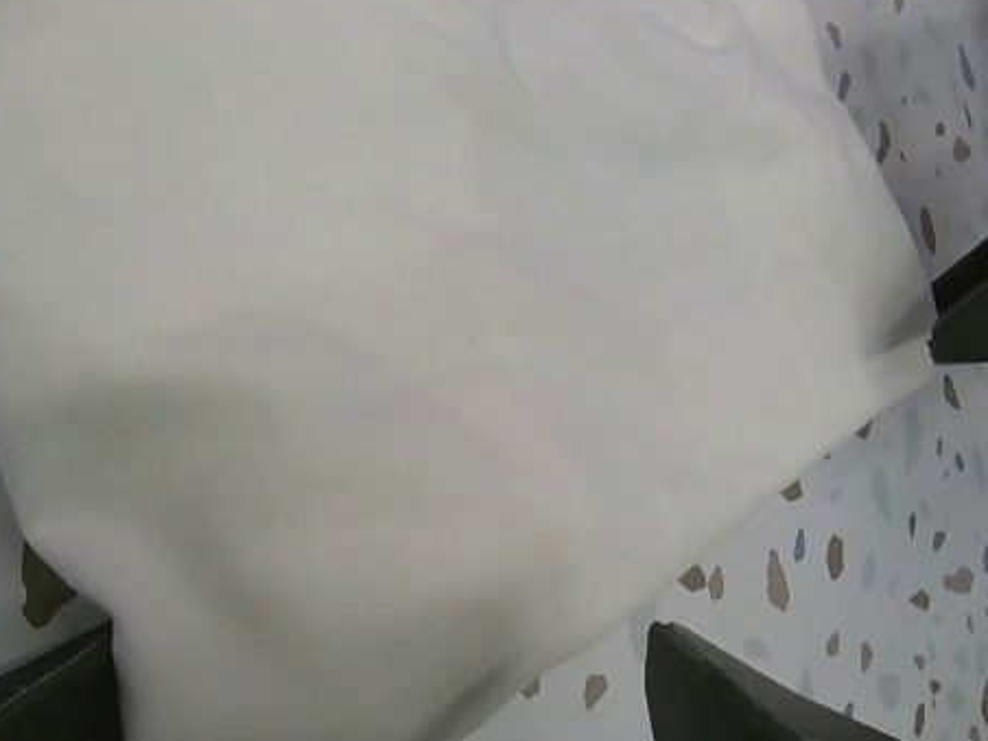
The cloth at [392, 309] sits 7.0 cm from the gripper's fingertips.
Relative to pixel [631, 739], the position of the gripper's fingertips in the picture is higher.
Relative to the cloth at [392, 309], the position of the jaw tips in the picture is lower.
